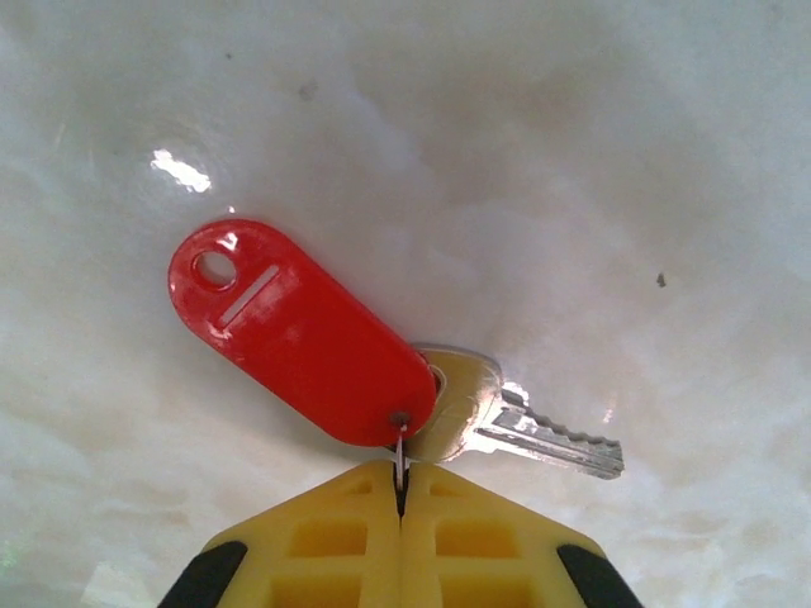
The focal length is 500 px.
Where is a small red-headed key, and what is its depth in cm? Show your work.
Pixel: (283, 319)
Opposite edges: (187, 238), (411, 434)
Apparent size = √((411 - 187)² + (434 - 238)²) = 298 px
Physical size ≈ 4.9 cm
Depth = focal length × physical size / apparent size = 500 × 4.9 / 298 = 8.2 cm
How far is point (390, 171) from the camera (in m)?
0.069
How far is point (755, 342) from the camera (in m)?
0.085
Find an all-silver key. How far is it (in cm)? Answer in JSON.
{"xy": [479, 414], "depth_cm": 9.1}
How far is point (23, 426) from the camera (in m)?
0.092
